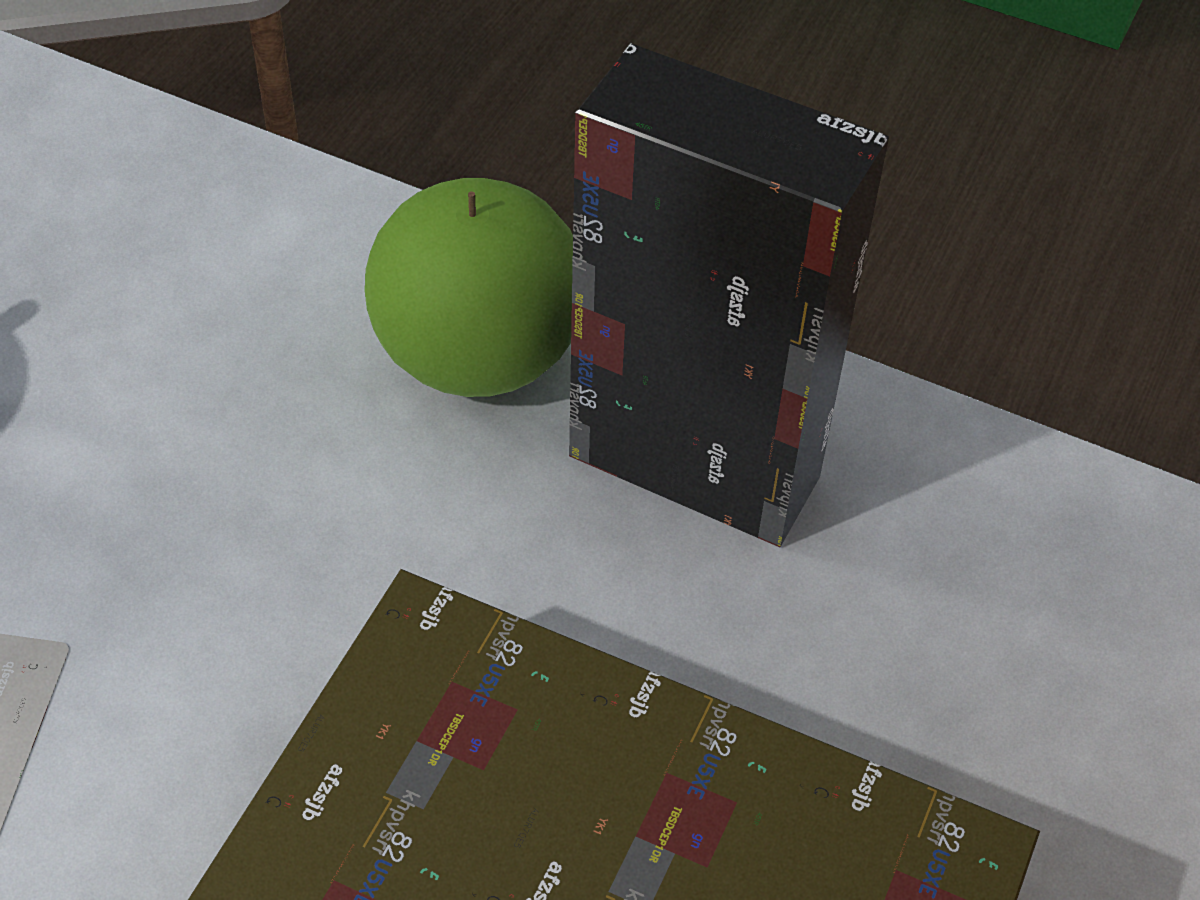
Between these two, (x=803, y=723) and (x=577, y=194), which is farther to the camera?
(x=803, y=723)

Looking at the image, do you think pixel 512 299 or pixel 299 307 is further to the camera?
pixel 299 307

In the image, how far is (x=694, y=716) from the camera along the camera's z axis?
1.750 ft

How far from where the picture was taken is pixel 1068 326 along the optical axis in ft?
6.322

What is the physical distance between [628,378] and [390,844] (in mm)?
189

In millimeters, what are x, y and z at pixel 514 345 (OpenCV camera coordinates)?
(-31, -37, 641)

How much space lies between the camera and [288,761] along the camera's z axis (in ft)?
1.709

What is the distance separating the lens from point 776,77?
2.163 m

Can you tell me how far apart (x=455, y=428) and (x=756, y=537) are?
0.398 ft

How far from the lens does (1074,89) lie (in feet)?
7.096

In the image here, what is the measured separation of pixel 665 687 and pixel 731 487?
0.376ft

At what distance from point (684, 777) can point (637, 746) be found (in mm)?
17

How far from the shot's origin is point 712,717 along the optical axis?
21.00 inches

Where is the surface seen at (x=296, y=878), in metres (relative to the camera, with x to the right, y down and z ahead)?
(-0.084, 0.119, 0.499)

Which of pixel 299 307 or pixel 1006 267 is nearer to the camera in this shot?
pixel 299 307

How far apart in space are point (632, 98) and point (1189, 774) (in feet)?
0.947

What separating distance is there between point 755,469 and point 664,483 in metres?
0.045

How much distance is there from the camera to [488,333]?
635mm

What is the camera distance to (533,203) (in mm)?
653

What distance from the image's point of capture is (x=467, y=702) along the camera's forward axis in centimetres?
53.4

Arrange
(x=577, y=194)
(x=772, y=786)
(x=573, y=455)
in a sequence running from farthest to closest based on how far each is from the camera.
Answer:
(x=573, y=455) → (x=577, y=194) → (x=772, y=786)

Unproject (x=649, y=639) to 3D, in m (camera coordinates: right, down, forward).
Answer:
(0.017, 0.066, 0.622)

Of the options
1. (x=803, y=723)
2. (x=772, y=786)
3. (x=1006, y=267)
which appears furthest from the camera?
(x=1006, y=267)
